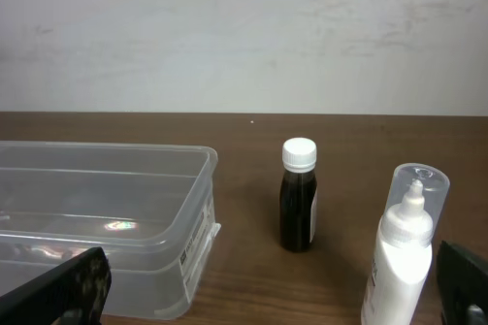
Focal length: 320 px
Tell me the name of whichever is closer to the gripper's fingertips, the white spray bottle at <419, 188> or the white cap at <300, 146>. The white spray bottle.
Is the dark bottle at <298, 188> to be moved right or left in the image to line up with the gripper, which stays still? Left.
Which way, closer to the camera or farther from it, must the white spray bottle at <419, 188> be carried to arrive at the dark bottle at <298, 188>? Farther.
